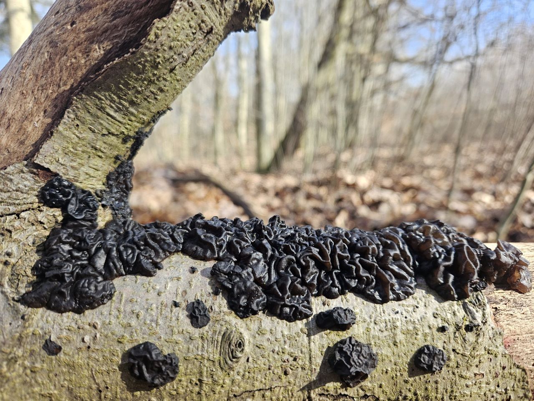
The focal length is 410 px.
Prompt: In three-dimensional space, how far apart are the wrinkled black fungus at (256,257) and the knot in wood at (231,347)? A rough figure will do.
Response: 30 mm.

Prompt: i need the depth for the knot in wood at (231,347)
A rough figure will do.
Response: 128 mm.

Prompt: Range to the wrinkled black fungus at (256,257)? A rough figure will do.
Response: 140 mm.

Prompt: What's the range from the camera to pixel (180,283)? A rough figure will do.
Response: 135 mm.

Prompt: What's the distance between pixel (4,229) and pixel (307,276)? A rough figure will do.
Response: 100 mm.

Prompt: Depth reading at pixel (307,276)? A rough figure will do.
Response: 138 mm.

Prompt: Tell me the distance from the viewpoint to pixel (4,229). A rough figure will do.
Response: 135 mm.

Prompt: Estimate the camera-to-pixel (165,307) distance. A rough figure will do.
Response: 130 mm.

